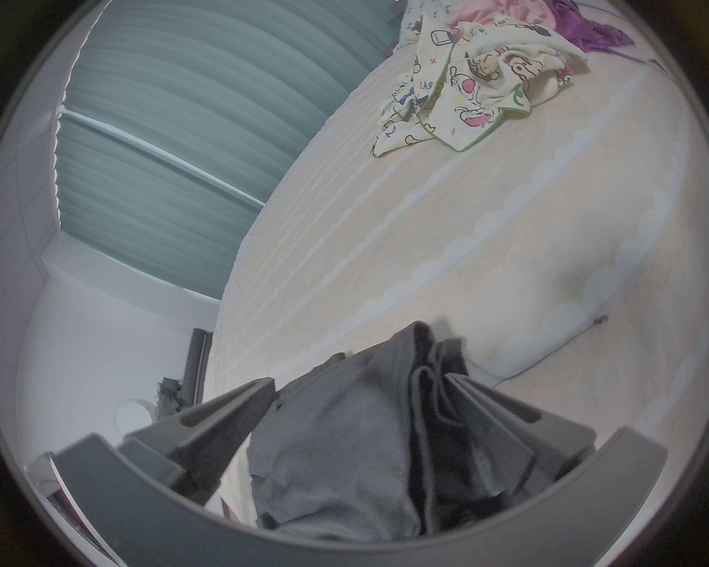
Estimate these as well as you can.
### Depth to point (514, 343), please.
That's 0.082 m.

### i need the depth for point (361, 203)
The camera is 0.240 m from point (361, 203).

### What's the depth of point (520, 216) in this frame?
The camera is 0.096 m from point (520, 216).

